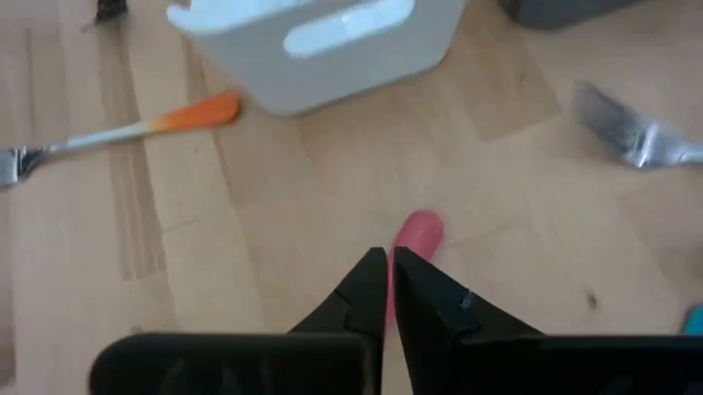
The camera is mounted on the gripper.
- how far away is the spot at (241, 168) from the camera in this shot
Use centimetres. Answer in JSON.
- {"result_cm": 20.4}
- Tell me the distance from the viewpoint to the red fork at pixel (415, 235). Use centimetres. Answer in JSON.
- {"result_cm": 17.3}
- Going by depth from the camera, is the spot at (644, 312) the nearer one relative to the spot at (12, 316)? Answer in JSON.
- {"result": true}
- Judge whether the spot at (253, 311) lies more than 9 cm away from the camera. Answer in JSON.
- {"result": true}
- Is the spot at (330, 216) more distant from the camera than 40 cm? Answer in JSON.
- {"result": false}
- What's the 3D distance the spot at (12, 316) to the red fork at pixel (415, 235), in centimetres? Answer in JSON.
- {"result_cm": 22.7}
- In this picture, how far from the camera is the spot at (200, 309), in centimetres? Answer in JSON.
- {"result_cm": 18.4}
